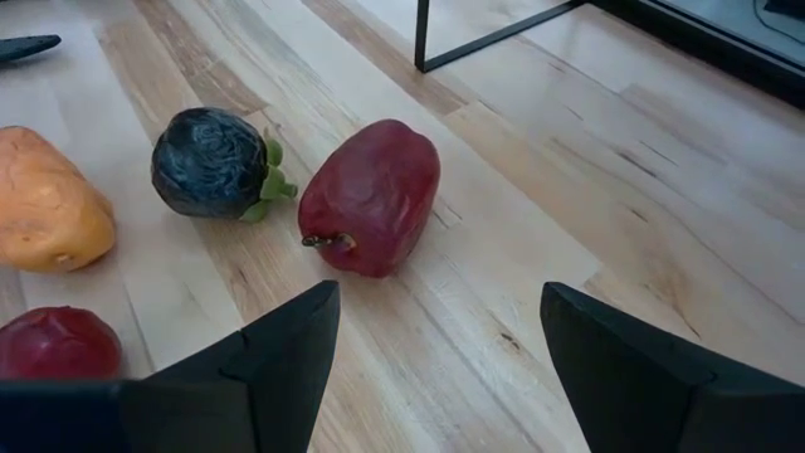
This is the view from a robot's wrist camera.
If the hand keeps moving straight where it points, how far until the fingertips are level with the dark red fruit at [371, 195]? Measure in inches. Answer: 3.3 in
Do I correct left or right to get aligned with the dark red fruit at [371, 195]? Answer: left
